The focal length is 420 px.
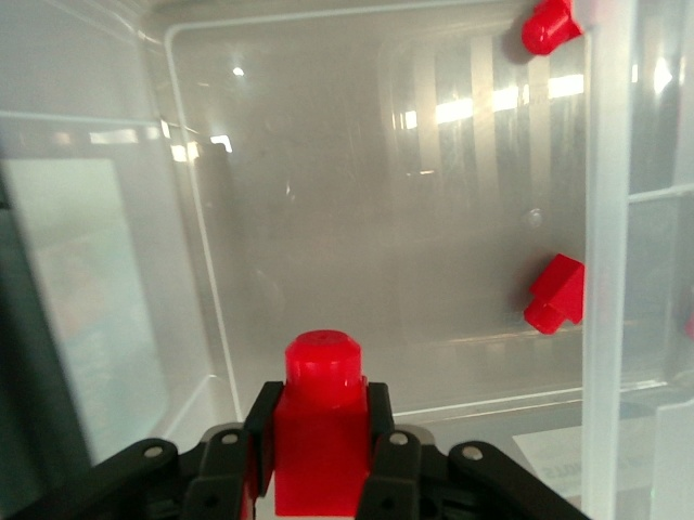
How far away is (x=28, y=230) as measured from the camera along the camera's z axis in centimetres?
14.8

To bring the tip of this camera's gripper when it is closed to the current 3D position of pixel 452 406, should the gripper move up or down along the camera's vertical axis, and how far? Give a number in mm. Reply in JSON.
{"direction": "down", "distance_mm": 58}

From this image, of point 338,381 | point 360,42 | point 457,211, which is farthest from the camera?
point 457,211

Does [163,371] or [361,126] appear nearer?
[163,371]

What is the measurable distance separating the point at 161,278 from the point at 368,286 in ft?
0.48

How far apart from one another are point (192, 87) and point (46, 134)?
11.6 centimetres

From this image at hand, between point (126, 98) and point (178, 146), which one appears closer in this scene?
point (126, 98)

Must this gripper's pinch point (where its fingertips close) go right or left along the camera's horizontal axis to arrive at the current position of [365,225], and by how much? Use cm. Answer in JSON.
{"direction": "right", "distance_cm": 2.2}

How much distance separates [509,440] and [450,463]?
0.27 meters

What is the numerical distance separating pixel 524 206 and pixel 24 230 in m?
0.30

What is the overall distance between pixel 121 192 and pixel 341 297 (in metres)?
0.16

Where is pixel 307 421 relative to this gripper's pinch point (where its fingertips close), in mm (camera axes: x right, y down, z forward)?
(-3, -12, -30)

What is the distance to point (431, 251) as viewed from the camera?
318mm

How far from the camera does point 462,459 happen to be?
0.11 meters

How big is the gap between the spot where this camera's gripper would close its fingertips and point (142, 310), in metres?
0.14

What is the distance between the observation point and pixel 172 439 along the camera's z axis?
26.9 centimetres

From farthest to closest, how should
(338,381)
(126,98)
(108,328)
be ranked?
(126,98)
(108,328)
(338,381)

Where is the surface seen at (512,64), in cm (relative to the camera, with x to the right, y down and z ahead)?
(11.1, -13.7, 28.6)

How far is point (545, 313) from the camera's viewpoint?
0.31 meters

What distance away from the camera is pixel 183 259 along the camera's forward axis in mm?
306

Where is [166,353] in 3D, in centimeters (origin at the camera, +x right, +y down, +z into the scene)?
(-11.8, 5.7, 26.9)

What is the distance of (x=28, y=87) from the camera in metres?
0.18

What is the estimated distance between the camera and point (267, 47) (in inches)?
10.76

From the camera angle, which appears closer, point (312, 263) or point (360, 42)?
point (360, 42)

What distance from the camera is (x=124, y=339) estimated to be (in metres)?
0.22

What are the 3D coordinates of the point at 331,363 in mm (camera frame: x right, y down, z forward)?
(-6, 32, 138)

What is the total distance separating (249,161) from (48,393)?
0.19m
